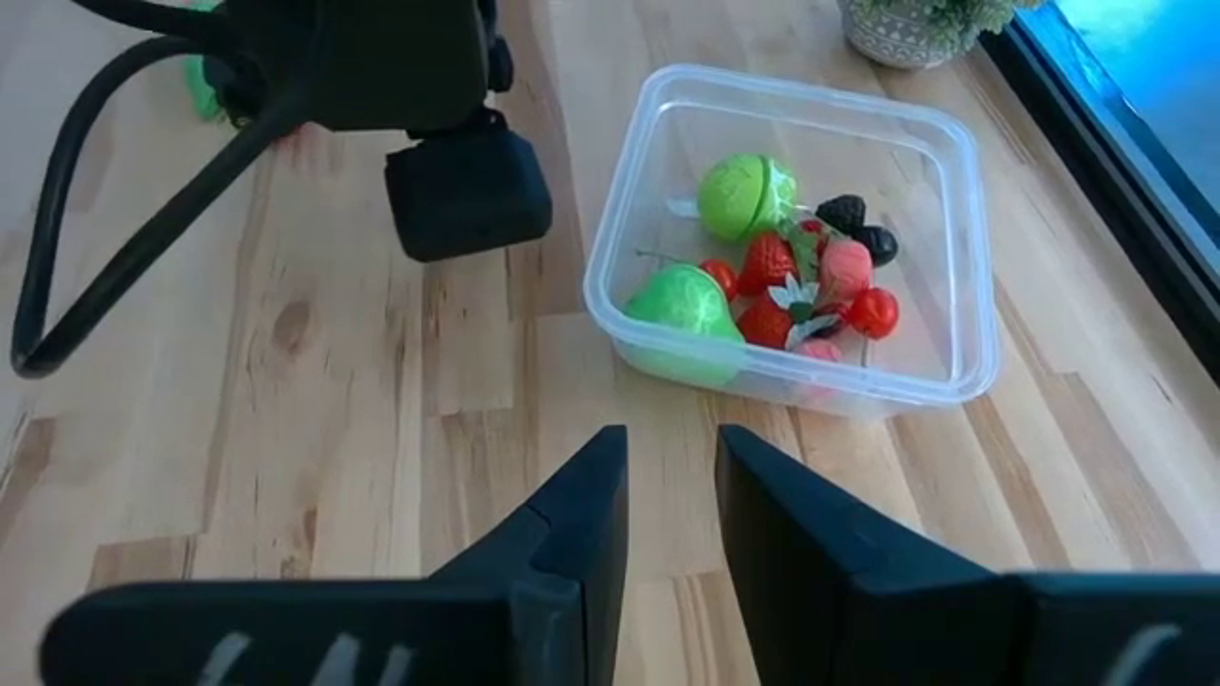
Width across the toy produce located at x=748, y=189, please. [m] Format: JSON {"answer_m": 0.050}
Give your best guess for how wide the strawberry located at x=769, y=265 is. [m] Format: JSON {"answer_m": 0.026}
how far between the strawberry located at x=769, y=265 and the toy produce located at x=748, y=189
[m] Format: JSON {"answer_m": 0.042}
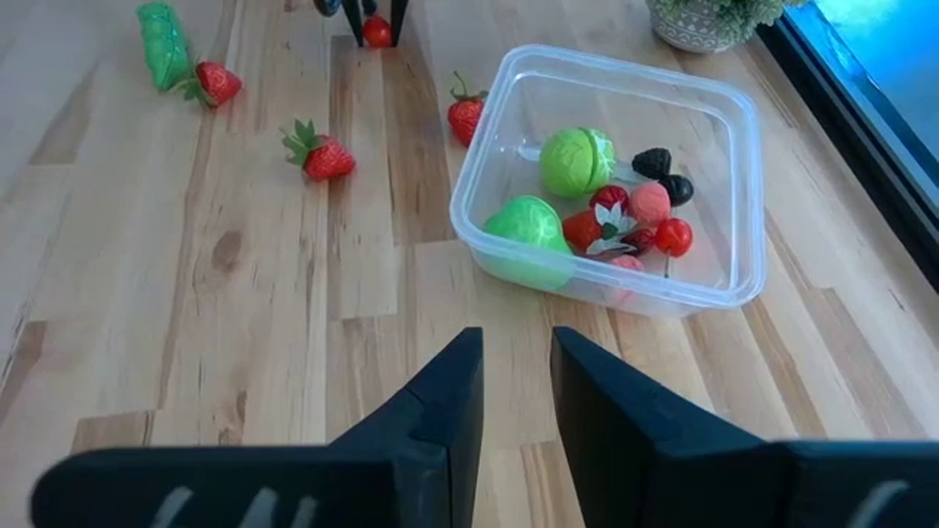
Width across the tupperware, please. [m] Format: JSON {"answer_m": 0.173}
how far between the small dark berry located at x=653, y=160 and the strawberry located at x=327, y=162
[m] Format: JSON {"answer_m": 0.227}
